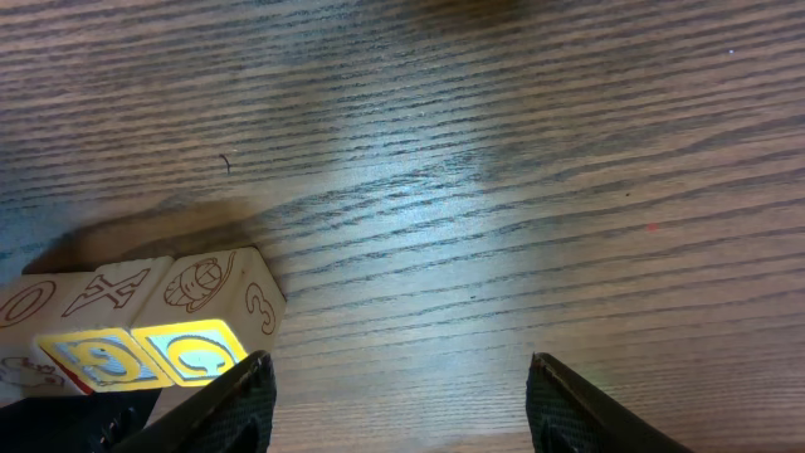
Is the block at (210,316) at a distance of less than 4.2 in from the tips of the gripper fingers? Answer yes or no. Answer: yes
